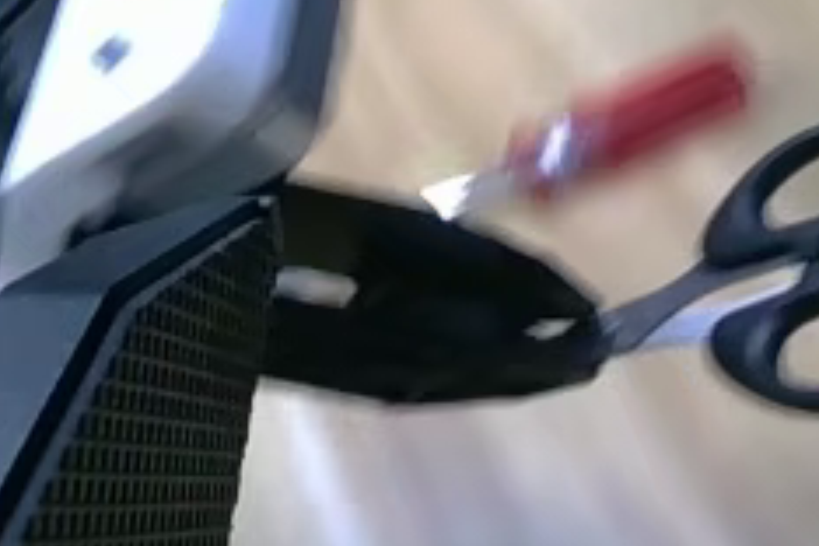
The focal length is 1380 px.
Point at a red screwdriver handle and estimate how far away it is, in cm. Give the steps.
Position in the image: (694, 92)
Opposite edges: (513, 172), (743, 68)
Size in the image = √((743 - 513)² + (172 - 68)²) = 252 px
Physical size ≈ 8.0 cm
Depth = focal length × physical size / size in the image = 1380 × 8.0 / 252 = 43.8 cm
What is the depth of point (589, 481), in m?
0.34
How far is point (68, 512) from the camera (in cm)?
6.7
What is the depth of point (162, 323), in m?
0.08
